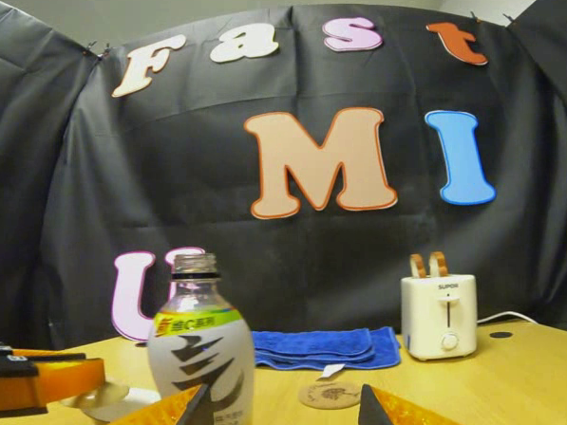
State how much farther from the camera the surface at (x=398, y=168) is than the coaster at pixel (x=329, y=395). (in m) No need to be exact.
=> ~0.42 metres
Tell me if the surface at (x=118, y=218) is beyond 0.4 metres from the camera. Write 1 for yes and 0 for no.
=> 1
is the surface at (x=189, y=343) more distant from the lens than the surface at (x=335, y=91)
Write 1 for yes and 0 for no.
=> 0
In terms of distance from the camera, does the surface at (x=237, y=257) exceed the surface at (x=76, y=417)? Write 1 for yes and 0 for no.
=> 1
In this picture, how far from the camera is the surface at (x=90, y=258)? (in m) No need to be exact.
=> ~0.74 metres
